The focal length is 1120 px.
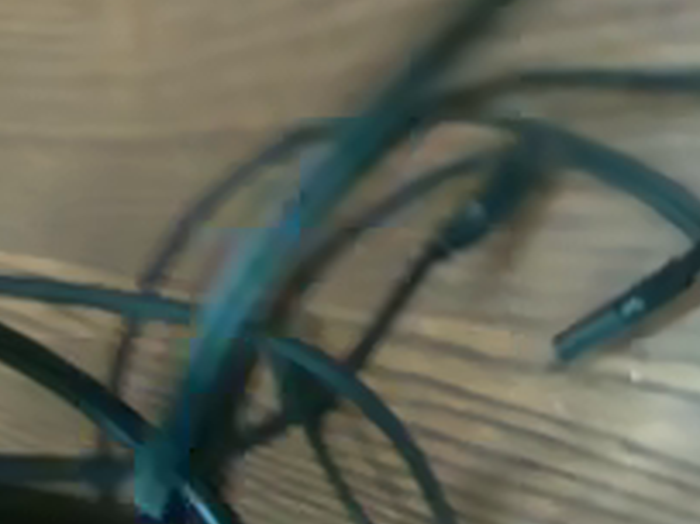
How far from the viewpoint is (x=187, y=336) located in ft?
1.08

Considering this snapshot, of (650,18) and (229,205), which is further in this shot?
(229,205)

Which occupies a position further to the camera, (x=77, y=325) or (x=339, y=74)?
(x=77, y=325)

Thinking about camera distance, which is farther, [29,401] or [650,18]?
[29,401]

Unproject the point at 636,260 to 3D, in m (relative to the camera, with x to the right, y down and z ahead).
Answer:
(0.066, 0.000, 0.264)

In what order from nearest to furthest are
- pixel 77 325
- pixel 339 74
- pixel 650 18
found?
pixel 650 18, pixel 339 74, pixel 77 325

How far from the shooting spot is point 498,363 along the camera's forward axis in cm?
27.7

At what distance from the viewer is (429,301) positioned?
290 mm

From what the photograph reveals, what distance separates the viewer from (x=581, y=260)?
271 millimetres

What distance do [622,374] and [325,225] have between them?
92 millimetres

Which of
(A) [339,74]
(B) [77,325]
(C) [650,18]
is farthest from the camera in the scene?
(B) [77,325]

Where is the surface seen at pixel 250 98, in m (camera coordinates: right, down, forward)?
(-0.030, -0.048, 0.331)

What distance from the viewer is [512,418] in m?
0.27

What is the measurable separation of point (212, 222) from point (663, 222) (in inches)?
5.22

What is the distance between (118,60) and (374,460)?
0.16 meters

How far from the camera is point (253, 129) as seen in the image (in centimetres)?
32.9

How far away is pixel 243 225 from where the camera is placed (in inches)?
12.78

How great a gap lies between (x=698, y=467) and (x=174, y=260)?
16.3 centimetres

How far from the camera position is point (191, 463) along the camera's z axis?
316mm

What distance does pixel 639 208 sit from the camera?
0.27 m

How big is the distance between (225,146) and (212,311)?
5.0cm

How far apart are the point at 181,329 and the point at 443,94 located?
10.4cm

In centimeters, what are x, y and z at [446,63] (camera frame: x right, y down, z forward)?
(2.5, -5.2, 29.8)
